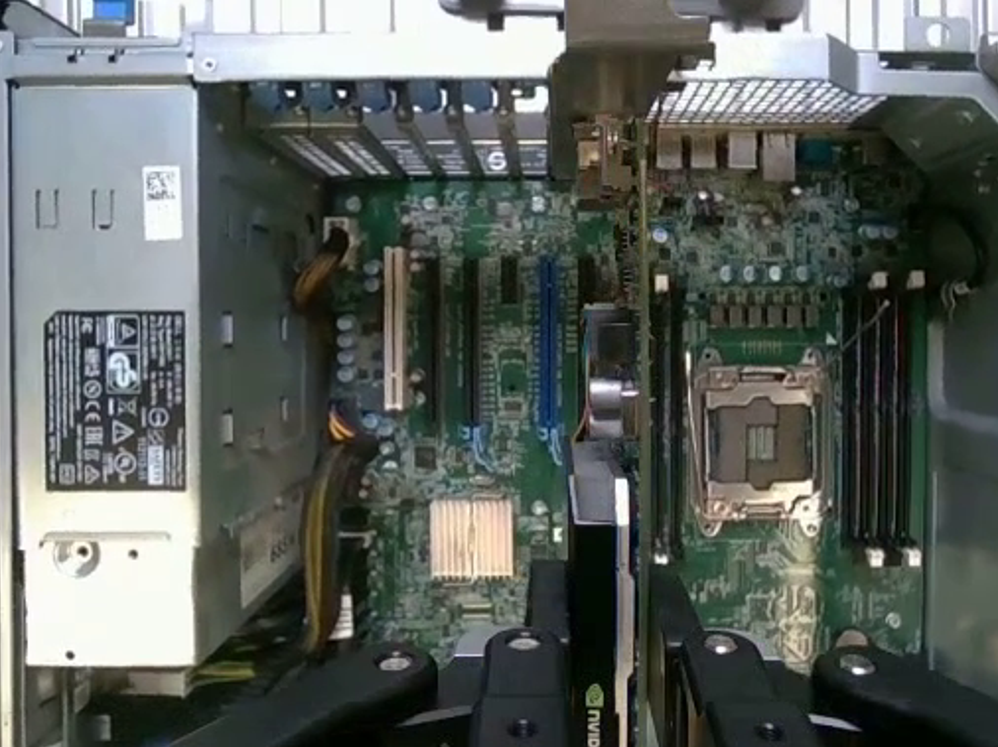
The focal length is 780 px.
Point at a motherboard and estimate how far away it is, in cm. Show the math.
Location: (476, 290)
Opposite edges: (351, 415), (922, 400)
Size in the image = sqrt((922 - 351)^2 + (415 - 400)^2) = 571 px
Physical size ≈ 30.9 cm
Depth = focal length * physical size / size in the image = 780 * 30.9 / 571 = 42.2 cm
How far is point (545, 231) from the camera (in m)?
0.42
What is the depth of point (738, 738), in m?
0.09
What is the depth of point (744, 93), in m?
0.30
